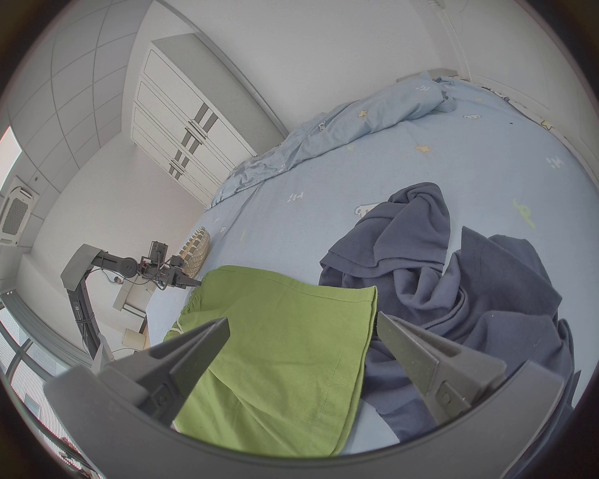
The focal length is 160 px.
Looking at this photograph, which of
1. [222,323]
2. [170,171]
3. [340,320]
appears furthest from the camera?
[170,171]

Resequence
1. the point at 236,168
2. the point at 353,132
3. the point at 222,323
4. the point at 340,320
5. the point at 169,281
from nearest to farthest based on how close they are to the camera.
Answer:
the point at 222,323 → the point at 340,320 → the point at 169,281 → the point at 353,132 → the point at 236,168

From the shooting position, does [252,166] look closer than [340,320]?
No

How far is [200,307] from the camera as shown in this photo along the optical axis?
358 millimetres

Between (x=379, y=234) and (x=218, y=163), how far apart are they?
176.6 cm

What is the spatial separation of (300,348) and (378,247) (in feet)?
0.460

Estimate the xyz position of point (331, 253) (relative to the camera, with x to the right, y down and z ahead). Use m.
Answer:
(0.042, 0.018, 0.204)

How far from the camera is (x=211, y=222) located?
88.0 cm

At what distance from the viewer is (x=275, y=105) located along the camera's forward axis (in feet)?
4.253

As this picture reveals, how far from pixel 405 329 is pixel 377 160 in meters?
0.375

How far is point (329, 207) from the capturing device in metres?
0.331

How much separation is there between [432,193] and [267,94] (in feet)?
5.763

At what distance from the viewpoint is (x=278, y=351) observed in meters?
0.168

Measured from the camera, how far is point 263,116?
4.393 ft

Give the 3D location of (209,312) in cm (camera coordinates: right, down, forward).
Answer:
(-17.8, 14.5, 28.4)

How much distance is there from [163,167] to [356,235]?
8.998 feet

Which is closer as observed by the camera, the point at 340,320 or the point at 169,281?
the point at 340,320

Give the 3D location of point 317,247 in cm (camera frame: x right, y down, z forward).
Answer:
(3.3, 1.3, 28.4)

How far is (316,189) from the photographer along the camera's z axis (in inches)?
15.95

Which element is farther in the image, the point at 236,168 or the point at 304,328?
the point at 236,168

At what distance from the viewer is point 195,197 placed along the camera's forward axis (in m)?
2.213

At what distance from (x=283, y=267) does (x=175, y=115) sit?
72.32 inches

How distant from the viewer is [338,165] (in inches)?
16.47
